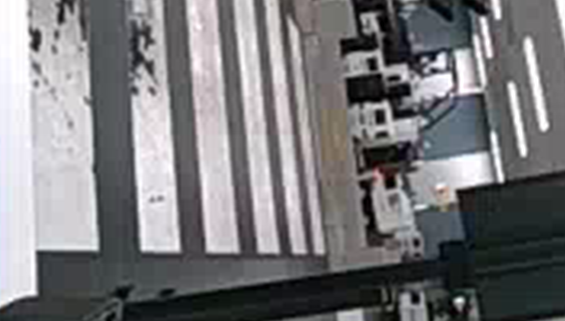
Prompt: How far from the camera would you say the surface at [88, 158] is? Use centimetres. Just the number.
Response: 243.0

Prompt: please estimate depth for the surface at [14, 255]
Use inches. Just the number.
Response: 25.5

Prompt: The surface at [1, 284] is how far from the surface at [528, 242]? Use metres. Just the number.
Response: 1.229

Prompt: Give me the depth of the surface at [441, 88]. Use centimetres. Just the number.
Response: 988.3

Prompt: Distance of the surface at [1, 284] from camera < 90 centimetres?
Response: yes

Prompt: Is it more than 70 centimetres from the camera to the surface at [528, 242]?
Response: yes

